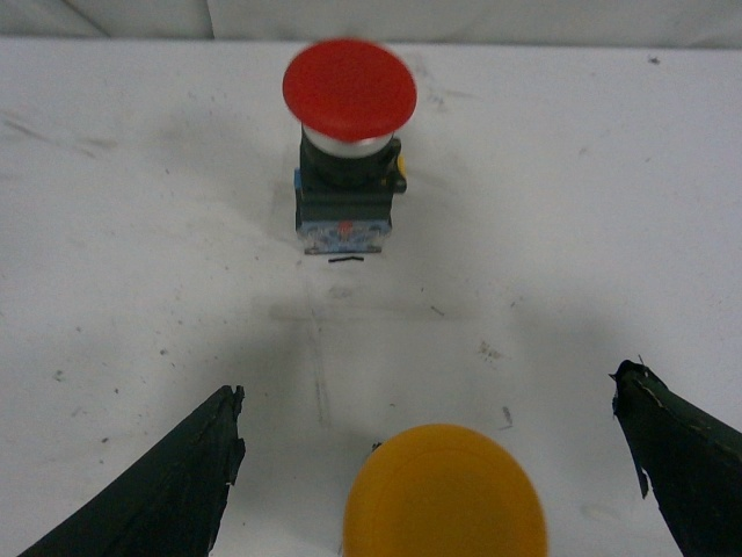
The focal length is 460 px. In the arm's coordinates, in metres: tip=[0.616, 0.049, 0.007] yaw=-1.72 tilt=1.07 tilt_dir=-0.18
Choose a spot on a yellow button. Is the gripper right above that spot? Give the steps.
Yellow button: pixel (446, 493)
Spot straight below the gripper: (378, 452)
Offset right in the picture: about 0.006 m
Offset up in the picture: about -0.021 m
Picture right, in the arm's axes = (cos(yaw), sin(yaw)) = (cos(-1.72), sin(-1.72)) = (-0.149, -0.989)
Picture up, in the arm's axes = (-sin(yaw), cos(yaw)) = (0.989, -0.149)
Move = offset right * picture right + offset up * picture up = 0.006 * (-0.149, -0.989) + (-0.021) * (0.989, -0.149) = (-0.022, -0.003) m
Goal = tip + move = (0.616, 0.049) + (-0.022, -0.003) = (0.594, 0.046) m
Length of the move = sqrt((-0.022)^2 + (-0.003)^2) = 0.022 m
Lined up (within 0.02 m)? 0.022 >= 0.02, so no
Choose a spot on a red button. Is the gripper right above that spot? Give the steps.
Red button: pixel (350, 136)
Spot straight below the gripper: (378, 452)
Offset right in the picture: about -0.015 m
Offset up in the picture: about 0.069 m
Picture right, in the arm's axes = (cos(yaw), sin(yaw)) = (cos(-1.72), sin(-1.72)) = (-0.149, -0.989)
Picture up, in the arm's axes = (-sin(yaw), cos(yaw)) = (0.989, -0.149)
Move = offset right * picture right + offset up * picture up = -0.015 * (-0.149, -0.989) + 0.069 * (0.989, -0.149) = (0.070, 0.005) m
Goal = tip + move = (0.616, 0.049) + (0.070, 0.005) = (0.686, 0.054) m
Length of the move = sqrt(0.070^2 + 0.005^2) = 0.070 m
Lined up (within 0.02 m)? 0.070 >= 0.02, so no
